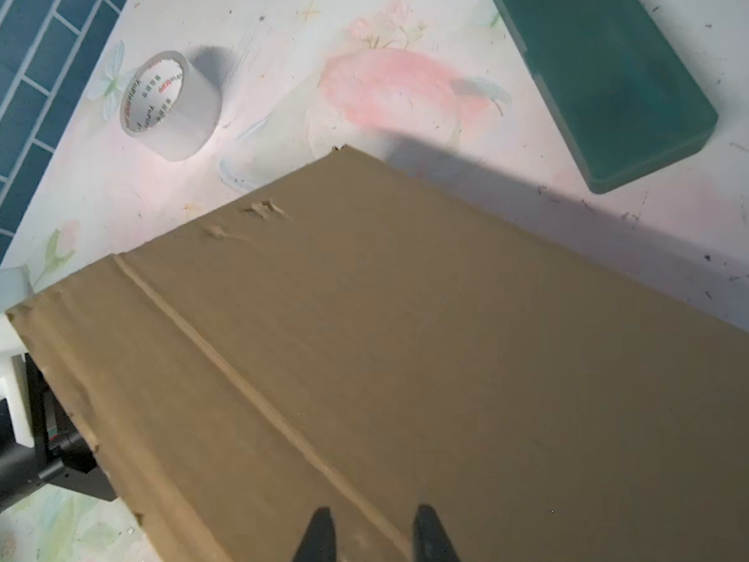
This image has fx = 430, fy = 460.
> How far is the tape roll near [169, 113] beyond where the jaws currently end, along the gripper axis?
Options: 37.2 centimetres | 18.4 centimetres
37.2 centimetres
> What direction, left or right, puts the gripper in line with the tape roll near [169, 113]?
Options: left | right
left
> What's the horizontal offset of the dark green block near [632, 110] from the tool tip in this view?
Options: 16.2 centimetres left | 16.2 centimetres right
16.2 centimetres right
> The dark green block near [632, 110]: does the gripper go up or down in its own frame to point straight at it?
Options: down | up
up
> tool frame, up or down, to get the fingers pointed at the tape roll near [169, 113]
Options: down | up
up
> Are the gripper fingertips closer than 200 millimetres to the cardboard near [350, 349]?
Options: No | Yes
Yes
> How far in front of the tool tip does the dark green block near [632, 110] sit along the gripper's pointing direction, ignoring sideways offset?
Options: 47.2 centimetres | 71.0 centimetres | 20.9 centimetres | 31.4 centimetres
20.9 centimetres
